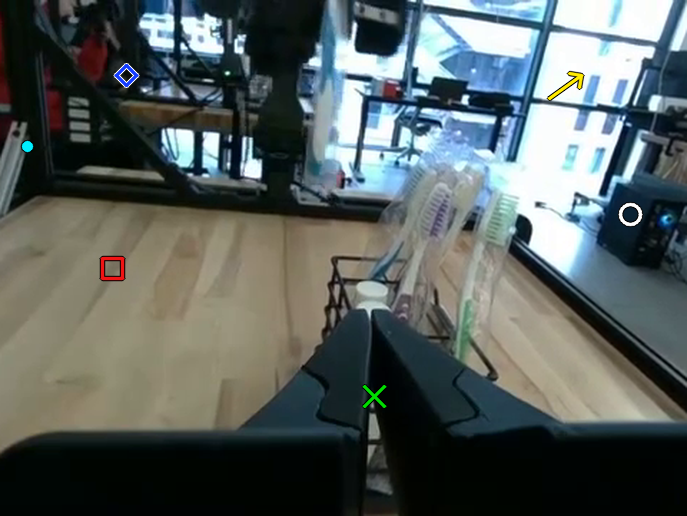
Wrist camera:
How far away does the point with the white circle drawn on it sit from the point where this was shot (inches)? 117.5
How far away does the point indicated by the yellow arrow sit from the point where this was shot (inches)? 171.4
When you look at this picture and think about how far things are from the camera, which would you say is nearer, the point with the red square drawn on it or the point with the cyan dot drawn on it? point with the red square drawn on it
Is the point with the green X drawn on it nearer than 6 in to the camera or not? Yes.
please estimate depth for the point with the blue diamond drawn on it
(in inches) 66.2
